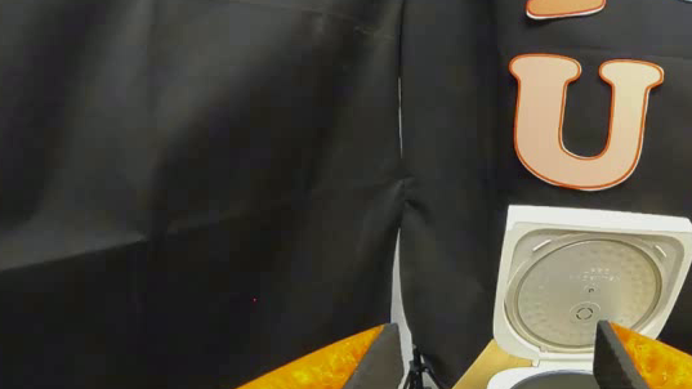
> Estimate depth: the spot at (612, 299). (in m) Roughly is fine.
The spot at (612, 299) sits about 0.40 m away.
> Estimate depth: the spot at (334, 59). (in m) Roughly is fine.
The spot at (334, 59) sits about 0.80 m away.
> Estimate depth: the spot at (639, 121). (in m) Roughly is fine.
The spot at (639, 121) sits about 0.62 m away.
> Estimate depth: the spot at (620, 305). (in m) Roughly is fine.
The spot at (620, 305) sits about 0.40 m away.
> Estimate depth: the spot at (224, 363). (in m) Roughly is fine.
The spot at (224, 363) sits about 0.67 m away.
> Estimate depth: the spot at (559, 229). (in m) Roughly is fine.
The spot at (559, 229) sits about 0.38 m away.
